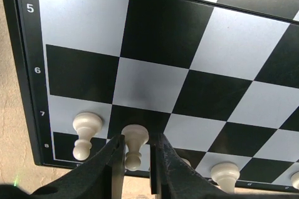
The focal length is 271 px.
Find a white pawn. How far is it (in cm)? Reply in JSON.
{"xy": [135, 136], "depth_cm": 14.9}
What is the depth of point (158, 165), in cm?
9.8
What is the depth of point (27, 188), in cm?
24.8
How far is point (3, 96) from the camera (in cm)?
15.9
